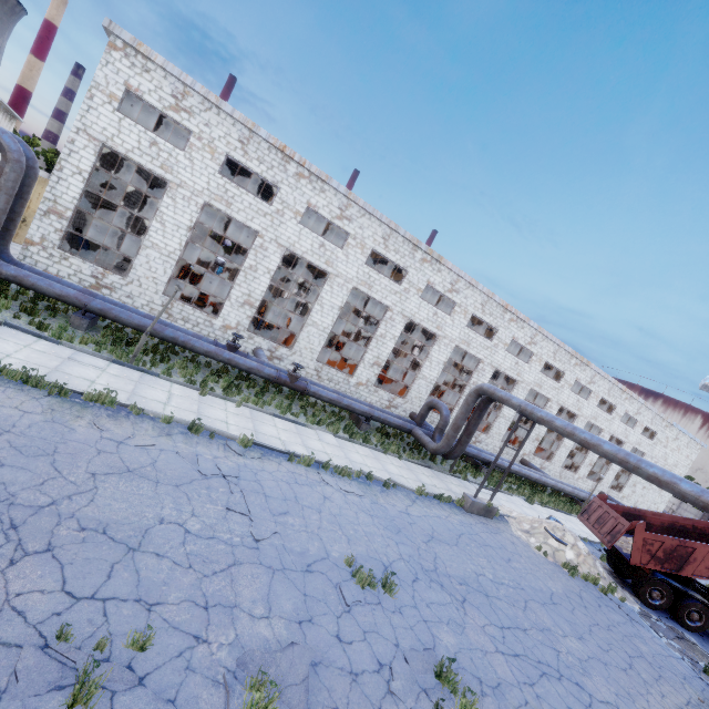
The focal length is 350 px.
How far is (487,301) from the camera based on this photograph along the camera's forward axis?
2541cm

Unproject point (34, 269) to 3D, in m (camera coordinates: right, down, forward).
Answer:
(-12.02, -3.19, 13.33)

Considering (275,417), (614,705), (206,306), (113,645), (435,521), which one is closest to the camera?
(113,645)

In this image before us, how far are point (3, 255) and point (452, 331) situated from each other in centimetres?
2316

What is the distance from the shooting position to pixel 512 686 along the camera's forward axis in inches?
280

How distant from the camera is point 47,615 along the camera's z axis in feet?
14.6

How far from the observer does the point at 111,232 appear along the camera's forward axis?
86.1 feet

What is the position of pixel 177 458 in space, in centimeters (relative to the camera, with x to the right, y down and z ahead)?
(-440, 258, 884)

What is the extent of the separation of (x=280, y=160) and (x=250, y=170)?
1623 mm

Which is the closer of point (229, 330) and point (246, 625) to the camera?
point (246, 625)

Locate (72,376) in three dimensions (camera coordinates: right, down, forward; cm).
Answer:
(-800, 61, 1005)

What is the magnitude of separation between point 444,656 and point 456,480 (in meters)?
12.8

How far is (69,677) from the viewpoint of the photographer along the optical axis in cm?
399

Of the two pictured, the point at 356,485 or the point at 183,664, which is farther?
the point at 356,485

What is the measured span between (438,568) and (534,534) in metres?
8.71

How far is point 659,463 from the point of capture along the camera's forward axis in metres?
40.1

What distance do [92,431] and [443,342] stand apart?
68.8ft

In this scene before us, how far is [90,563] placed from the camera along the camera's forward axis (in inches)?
209

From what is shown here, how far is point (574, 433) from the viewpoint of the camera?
42.4 feet

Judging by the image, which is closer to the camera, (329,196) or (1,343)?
(1,343)

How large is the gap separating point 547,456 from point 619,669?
27.0 m

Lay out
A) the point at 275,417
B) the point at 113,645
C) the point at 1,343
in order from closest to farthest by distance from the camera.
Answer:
1. the point at 113,645
2. the point at 1,343
3. the point at 275,417

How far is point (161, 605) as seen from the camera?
5238 millimetres
